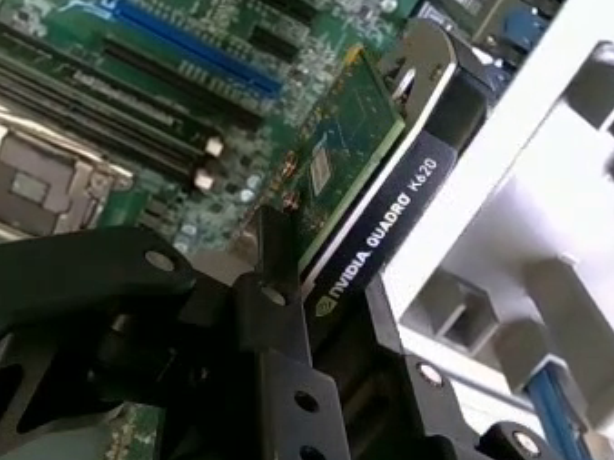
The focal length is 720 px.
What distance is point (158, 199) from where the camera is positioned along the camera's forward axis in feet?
1.345

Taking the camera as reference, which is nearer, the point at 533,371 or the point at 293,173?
the point at 293,173

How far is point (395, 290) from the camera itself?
0.886ft

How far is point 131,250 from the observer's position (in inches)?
4.15

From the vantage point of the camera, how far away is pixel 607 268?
46.0 centimetres

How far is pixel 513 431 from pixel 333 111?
0.081m

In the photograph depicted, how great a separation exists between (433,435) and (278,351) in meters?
0.025

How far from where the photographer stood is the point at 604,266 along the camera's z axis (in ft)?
1.506

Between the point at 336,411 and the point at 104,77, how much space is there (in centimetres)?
32.5

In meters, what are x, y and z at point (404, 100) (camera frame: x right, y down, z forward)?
(0.017, -0.023, 0.133)

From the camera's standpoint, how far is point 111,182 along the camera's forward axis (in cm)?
40.5

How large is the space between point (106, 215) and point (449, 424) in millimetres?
341

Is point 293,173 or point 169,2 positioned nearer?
point 293,173

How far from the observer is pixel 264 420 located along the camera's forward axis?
0.082 metres

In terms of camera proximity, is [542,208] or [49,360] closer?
[49,360]

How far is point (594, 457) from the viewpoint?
1.271ft

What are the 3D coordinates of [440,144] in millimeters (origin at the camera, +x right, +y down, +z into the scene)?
(23, -14, 125)
